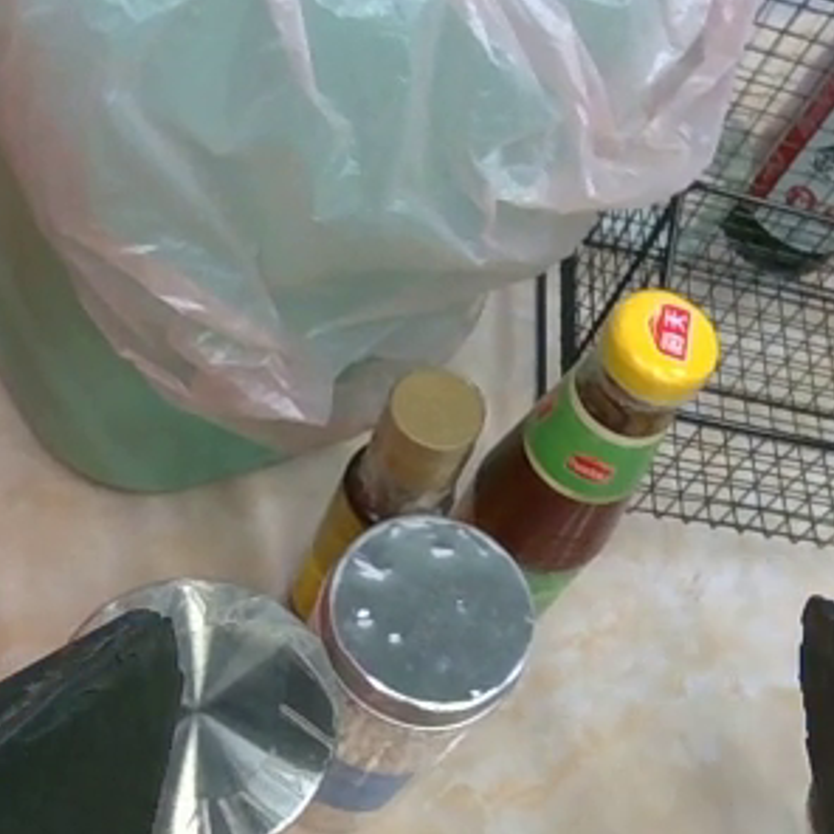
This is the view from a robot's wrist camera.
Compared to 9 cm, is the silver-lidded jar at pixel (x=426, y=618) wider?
No.
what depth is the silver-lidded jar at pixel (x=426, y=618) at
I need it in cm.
About 29.1 cm.
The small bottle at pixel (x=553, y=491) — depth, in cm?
About 35.0 cm.
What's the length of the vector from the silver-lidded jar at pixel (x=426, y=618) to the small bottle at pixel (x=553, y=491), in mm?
About 77 mm.
